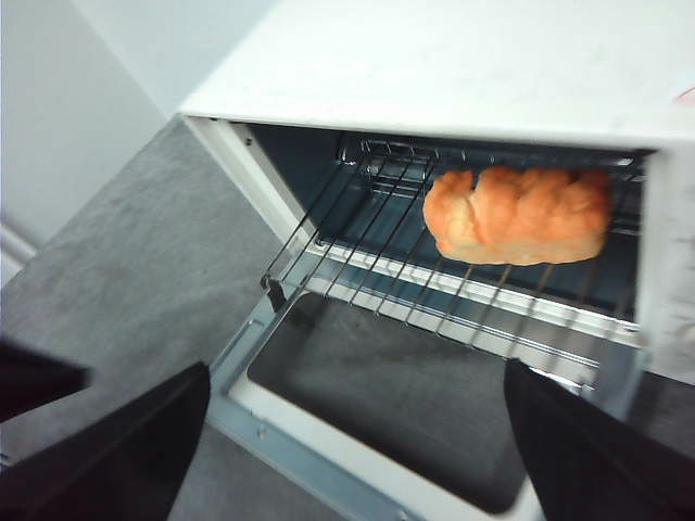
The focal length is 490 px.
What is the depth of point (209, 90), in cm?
32.6
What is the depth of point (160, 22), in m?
1.12
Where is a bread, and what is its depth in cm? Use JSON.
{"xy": [519, 214], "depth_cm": 27.2}
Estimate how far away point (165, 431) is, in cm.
9.8
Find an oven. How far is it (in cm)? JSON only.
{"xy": [467, 64], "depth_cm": 22.6}
